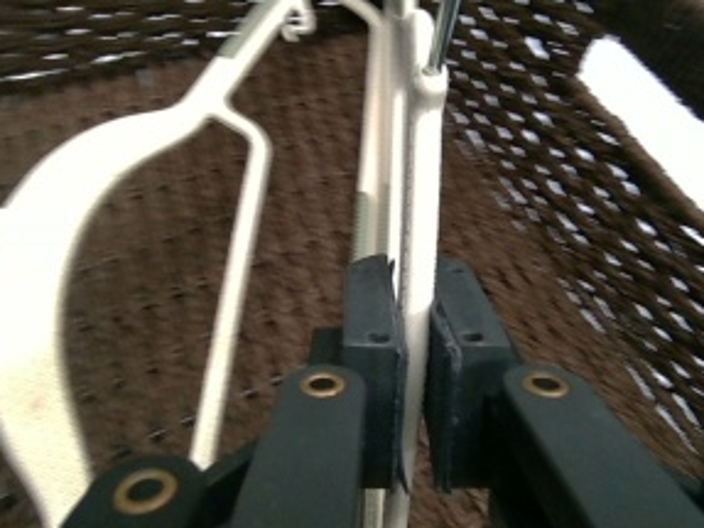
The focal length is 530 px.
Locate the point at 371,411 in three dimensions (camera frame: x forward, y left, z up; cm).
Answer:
(7.9, -0.3, -2.2)

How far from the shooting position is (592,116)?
0.682 feet

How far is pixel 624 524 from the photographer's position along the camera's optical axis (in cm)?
4.9

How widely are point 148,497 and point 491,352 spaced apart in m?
0.049

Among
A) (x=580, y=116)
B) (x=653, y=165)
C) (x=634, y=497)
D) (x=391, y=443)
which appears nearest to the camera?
(x=634, y=497)

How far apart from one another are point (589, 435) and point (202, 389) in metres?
0.164

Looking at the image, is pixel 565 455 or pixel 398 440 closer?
pixel 565 455

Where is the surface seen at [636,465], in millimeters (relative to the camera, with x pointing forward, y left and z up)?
(56, -30, -21)

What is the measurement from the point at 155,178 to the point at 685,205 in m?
0.214

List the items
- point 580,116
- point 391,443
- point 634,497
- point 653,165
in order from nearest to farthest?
point 634,497, point 391,443, point 653,165, point 580,116

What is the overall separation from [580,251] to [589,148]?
1.75 inches

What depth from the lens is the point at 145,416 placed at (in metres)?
0.192

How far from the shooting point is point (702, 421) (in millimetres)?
203

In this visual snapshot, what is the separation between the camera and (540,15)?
0.696ft

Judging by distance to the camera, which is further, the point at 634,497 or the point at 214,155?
the point at 214,155

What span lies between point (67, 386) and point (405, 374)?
0.160m

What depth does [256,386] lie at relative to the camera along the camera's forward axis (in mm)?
202

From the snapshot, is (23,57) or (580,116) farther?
(23,57)

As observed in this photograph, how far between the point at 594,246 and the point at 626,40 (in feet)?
0.264

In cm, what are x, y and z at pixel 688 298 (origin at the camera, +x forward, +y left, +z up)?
(19.4, -12.3, -1.3)

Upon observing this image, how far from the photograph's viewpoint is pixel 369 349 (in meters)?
0.078

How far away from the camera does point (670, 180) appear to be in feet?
0.615

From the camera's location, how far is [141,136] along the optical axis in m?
0.168
